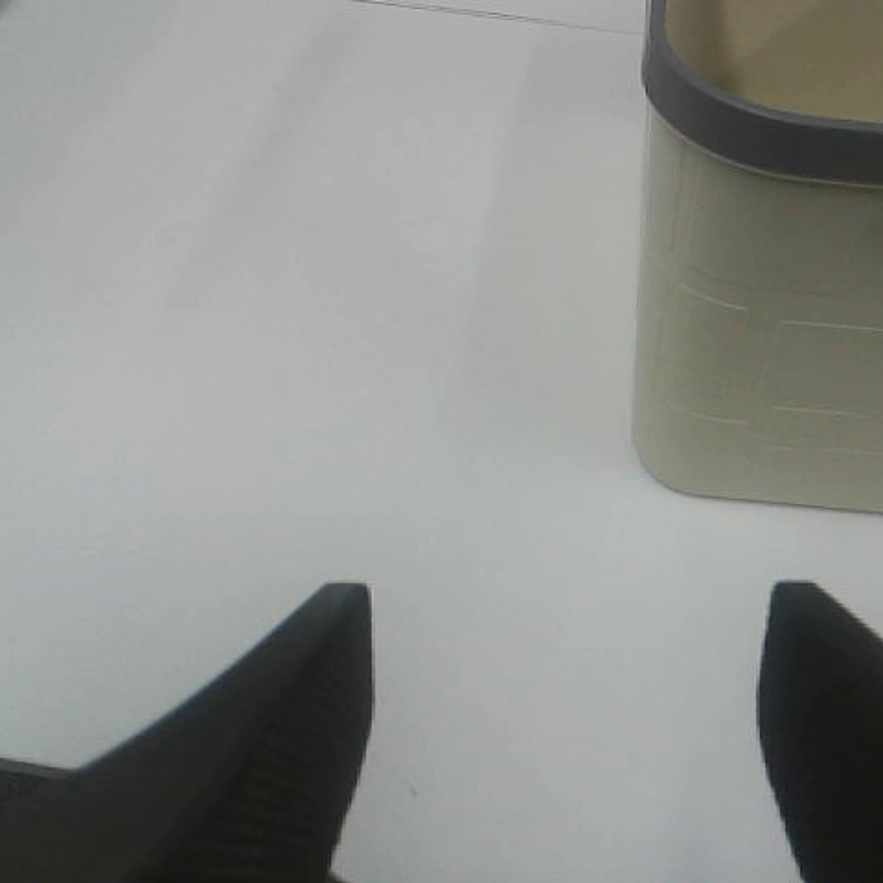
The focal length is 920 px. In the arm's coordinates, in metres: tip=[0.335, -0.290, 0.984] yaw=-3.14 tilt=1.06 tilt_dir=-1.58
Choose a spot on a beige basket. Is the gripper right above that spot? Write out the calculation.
Beige basket: pixel (878, 350)
Spot straight below the gripper: below the image
Offset right in the image: about 0.113 m
Offset up in the image: about 0.165 m
Image right, in the arm's axes = (cos(yaw), sin(yaw)) = (cos(-3.14), sin(-3.14)) = (-1.000, -0.002)
Image up, in the arm's axes = (-sin(yaw), cos(yaw)) = (0.002, -1.000)
Move = offset right * image right + offset up * image up = 0.113 * (-1.000, -0.002) + 0.165 * (0.002, -1.000) = (-0.113, -0.165) m
New position = tip + move = (0.335, -0.290) + (-0.113, -0.165) = (0.222, -0.455) m
Length of the move = sqrt((-0.113)^2 + (-0.165)^2) = 0.200 m
Lined up (within 0.02 m)? 0.200 >= 0.02, so no
